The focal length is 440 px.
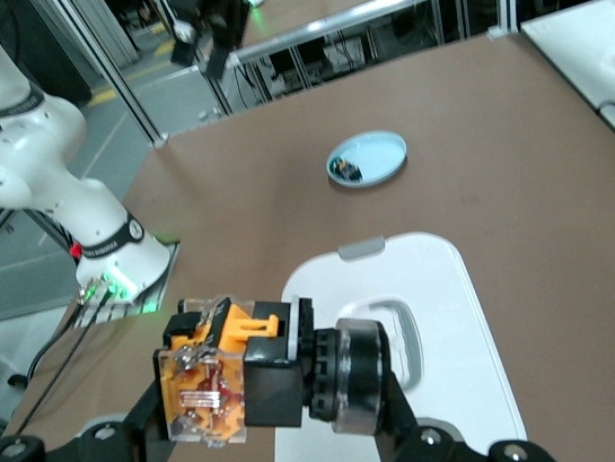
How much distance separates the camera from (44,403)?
32.06 inches

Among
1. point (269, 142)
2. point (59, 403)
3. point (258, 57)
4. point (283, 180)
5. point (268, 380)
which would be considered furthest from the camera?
point (258, 57)

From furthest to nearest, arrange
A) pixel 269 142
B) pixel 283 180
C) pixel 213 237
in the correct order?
pixel 269 142 > pixel 283 180 > pixel 213 237

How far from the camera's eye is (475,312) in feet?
1.558

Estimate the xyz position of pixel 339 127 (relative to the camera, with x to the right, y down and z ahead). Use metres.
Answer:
(0.085, -0.278, 1.169)

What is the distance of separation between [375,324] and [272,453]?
0.540 meters

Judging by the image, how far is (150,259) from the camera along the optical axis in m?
0.939

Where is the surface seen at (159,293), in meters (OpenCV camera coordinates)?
(-0.313, 0.132, 0.927)

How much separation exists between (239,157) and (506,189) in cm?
71.7

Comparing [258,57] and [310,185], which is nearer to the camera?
[310,185]

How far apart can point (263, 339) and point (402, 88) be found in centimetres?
118.9

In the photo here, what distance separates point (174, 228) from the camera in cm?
108.5

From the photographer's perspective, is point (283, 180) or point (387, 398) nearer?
point (387, 398)

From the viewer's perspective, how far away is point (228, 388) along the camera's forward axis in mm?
122

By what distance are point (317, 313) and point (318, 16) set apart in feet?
5.607

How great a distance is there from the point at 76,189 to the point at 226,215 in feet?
1.133

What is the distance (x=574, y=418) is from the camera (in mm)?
508

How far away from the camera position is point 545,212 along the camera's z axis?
735 mm

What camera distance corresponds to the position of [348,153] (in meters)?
1.034

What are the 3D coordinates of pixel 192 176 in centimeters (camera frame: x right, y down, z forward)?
(-32.7, -15.4, 124.6)

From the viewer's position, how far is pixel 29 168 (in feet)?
2.351

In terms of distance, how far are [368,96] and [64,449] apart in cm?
122.6

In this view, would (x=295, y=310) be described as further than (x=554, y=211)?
No
